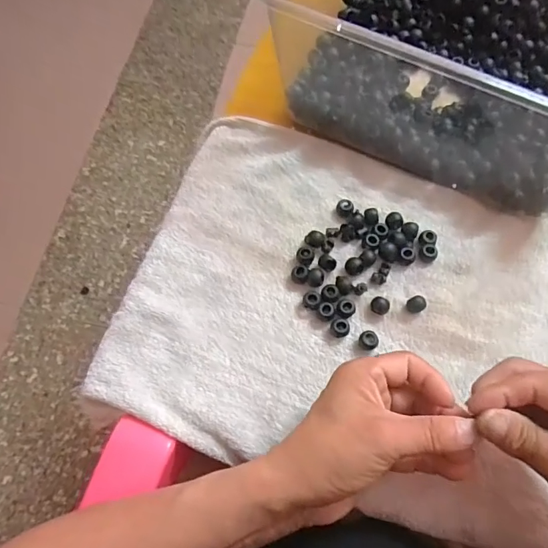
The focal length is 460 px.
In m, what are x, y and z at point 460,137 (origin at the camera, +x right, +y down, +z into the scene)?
(0.167, -0.122, 0.415)

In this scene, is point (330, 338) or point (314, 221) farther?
point (314, 221)

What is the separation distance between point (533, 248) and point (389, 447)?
247 mm

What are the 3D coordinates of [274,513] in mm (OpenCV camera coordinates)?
(1, 139, 262)

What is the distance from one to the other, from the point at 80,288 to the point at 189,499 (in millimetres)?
776

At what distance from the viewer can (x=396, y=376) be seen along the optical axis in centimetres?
30.3

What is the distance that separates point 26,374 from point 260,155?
27.01 inches

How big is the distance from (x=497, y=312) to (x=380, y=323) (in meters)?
0.099

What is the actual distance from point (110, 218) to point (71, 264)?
0.127 m

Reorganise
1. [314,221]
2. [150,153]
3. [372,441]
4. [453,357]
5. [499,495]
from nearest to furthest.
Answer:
[372,441] → [499,495] → [453,357] → [314,221] → [150,153]

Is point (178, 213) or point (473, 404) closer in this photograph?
point (473, 404)

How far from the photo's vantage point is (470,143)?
410mm

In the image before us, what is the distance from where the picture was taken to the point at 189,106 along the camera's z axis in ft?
3.803

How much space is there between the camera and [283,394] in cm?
35.5

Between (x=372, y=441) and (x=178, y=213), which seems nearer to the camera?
(x=372, y=441)

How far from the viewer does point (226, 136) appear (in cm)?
44.9

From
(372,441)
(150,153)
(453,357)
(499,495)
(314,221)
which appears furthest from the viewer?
(150,153)

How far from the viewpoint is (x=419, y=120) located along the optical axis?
0.434 metres

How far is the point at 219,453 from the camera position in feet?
1.127

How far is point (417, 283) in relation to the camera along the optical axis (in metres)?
0.390

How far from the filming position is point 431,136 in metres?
0.417

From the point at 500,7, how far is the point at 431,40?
72 mm

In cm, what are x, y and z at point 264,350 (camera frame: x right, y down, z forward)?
(-0.8, 6.2, 36.8)
